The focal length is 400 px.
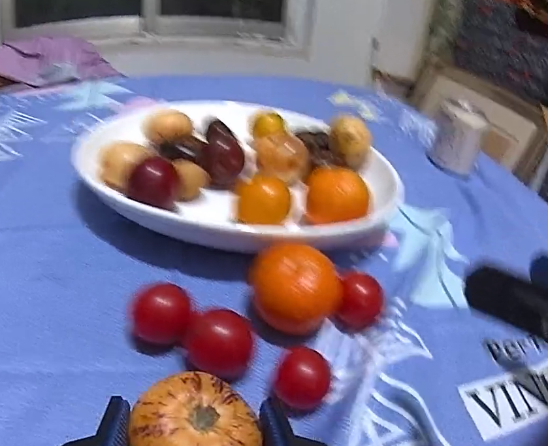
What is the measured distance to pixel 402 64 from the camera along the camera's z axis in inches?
62.07

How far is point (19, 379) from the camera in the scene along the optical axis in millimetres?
144

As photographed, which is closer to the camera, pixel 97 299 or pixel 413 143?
pixel 97 299

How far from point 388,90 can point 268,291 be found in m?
1.65

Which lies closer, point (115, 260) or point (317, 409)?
point (317, 409)

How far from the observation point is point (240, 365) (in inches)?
6.40

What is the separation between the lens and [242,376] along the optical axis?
175mm

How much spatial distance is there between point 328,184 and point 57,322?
181mm

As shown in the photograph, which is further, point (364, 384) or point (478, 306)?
point (364, 384)

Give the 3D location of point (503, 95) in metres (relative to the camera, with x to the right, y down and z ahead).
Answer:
(0.821, -0.484, 1.210)

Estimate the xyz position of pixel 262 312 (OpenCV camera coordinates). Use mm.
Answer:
(-5, 43, 192)

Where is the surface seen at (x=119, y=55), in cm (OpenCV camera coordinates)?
(-50.6, -61.8, 127.1)

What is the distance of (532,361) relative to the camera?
0.22 metres

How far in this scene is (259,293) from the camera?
0.19m

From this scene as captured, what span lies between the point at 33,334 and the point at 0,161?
25.2cm

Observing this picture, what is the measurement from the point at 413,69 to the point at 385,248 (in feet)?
5.17

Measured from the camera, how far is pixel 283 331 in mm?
194

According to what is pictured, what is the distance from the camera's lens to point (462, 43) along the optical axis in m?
1.50

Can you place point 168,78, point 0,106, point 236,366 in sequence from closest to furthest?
point 236,366 < point 0,106 < point 168,78

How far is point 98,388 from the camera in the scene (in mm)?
152

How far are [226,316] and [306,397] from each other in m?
0.05

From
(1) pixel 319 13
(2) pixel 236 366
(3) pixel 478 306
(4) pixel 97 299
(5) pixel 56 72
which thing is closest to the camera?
(3) pixel 478 306

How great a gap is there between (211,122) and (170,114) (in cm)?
3.8
